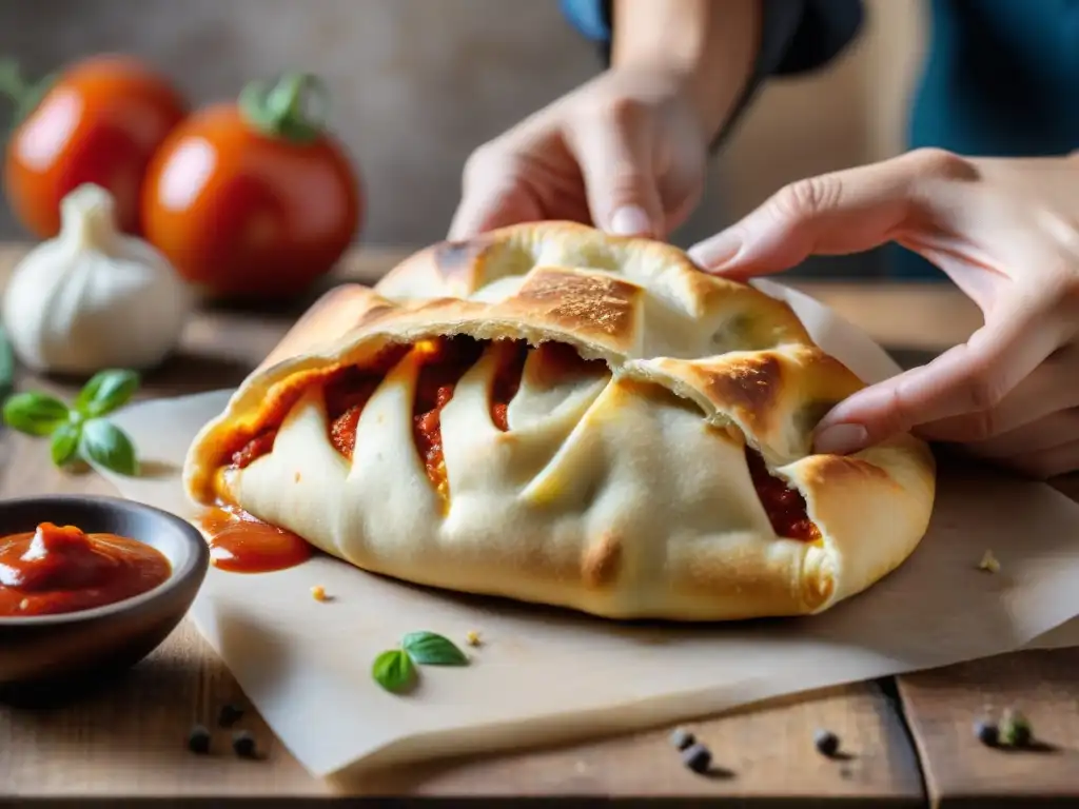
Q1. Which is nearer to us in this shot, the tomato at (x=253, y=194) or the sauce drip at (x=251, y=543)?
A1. the sauce drip

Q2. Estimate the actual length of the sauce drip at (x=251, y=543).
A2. 3.3 cm

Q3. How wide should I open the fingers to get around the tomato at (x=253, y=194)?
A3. 8.4 cm

